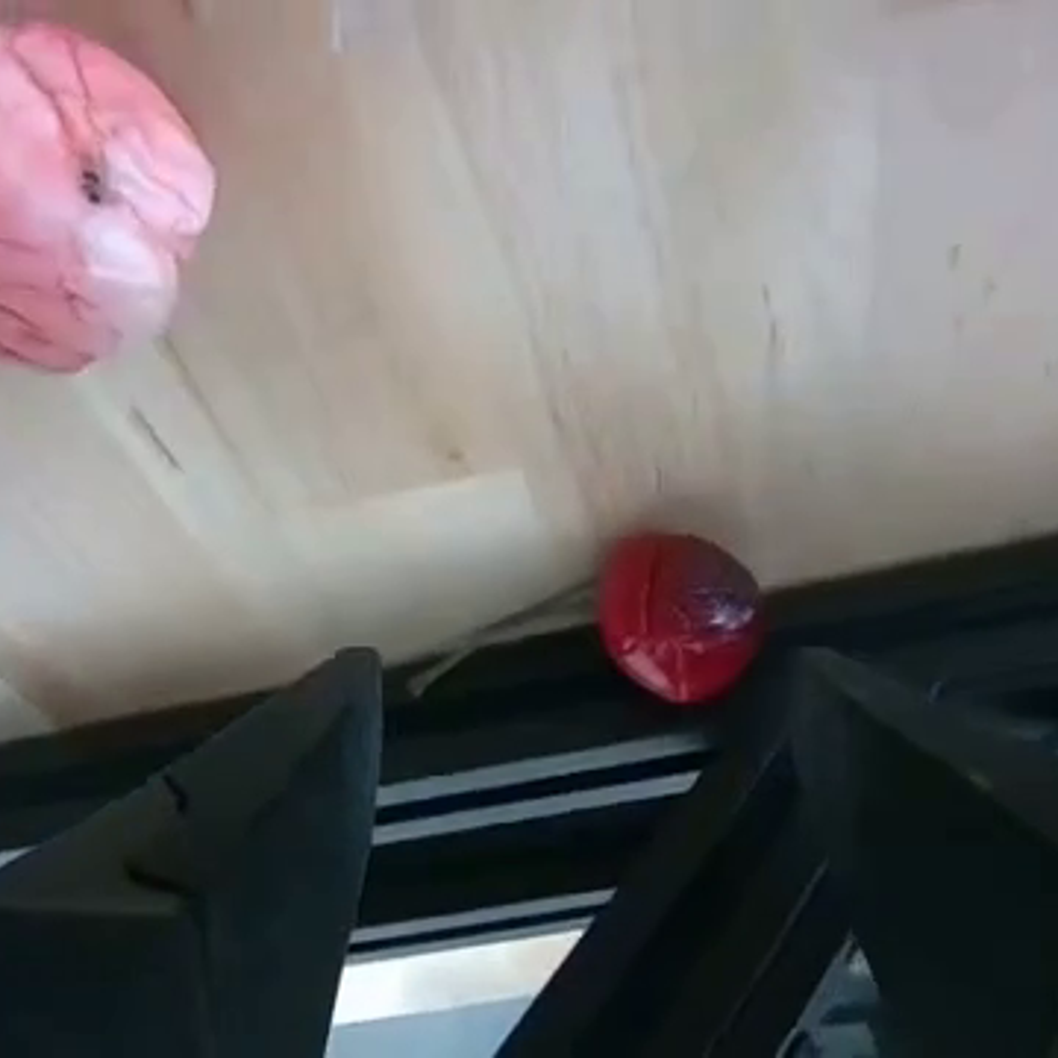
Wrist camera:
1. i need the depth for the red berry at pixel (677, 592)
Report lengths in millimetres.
127 mm.
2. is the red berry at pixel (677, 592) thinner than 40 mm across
Yes.
